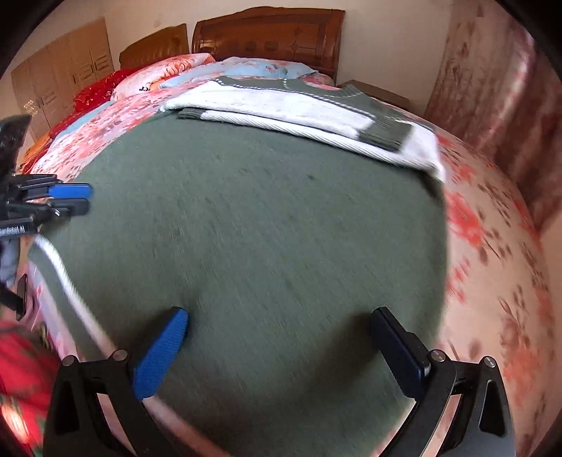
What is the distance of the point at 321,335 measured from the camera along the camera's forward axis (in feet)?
0.351

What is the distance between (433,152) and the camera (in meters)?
0.190

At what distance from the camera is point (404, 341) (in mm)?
74

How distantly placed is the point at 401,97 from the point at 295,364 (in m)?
1.735

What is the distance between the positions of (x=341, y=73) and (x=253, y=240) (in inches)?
70.53

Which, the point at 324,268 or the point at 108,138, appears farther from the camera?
the point at 108,138

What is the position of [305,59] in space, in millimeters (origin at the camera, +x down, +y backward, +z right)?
(-1393, -1173, 192)

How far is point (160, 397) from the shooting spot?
3.36 inches

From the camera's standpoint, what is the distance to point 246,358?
0.100 meters

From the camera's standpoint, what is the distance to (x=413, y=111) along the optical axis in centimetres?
115.9

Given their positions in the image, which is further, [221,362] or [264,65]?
[264,65]

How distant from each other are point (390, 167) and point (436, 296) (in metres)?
0.134

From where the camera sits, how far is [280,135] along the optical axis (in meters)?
0.212

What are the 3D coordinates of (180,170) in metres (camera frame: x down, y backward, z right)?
(-0.070, -0.180, -0.094)

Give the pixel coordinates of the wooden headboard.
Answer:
(267,33)

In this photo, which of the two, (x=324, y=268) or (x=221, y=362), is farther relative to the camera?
(x=324, y=268)

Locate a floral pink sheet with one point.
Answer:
(491,245)

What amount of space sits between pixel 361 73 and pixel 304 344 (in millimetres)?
1810

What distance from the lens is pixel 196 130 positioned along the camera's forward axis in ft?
0.742
